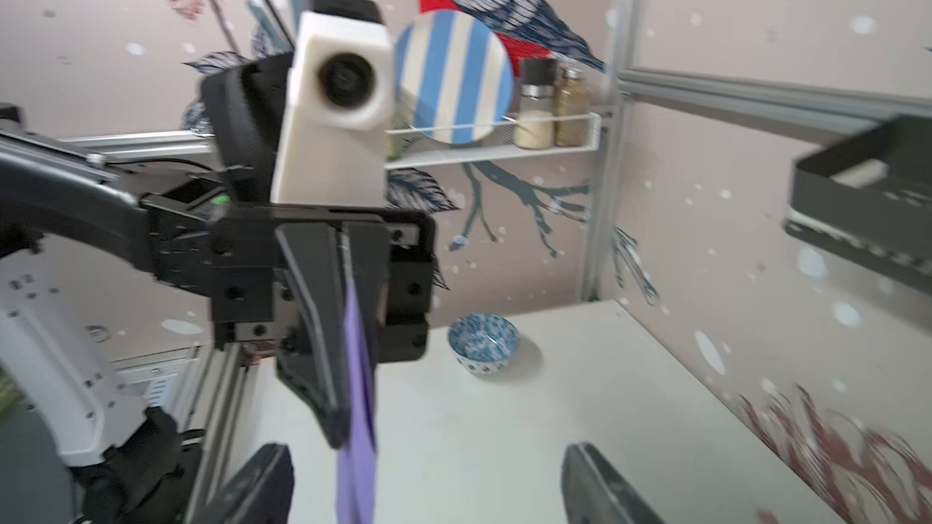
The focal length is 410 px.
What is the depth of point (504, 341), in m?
0.700
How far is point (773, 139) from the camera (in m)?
0.521
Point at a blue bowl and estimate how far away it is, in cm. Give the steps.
Pixel: (484, 343)
Edge pixels: (471, 314), (502, 370)
Size in the image = √((502 - 471)² + (370 - 314)²) = 64 px
True size ≈ 11.3 cm
Distance = focal length × true size / size in the image = 410 × 11.3 / 64 = 72.4 cm
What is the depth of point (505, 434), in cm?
57.7
